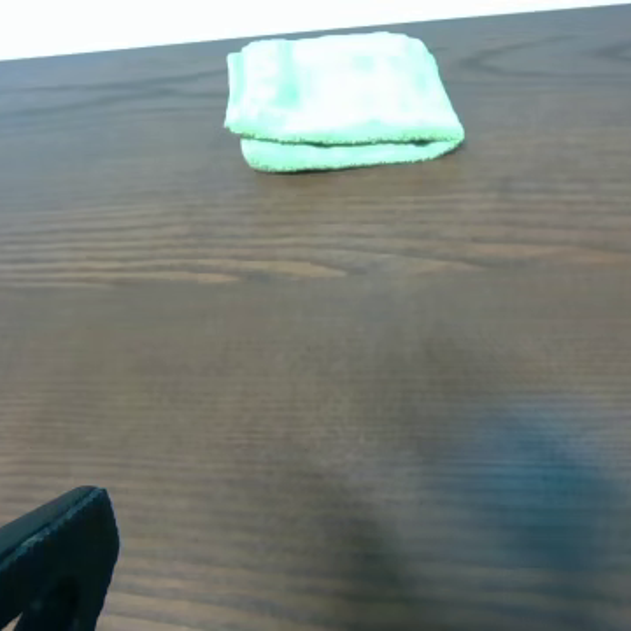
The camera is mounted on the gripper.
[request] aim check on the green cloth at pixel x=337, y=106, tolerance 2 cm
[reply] No
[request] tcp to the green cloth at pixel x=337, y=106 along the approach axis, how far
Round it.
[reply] About 33 cm
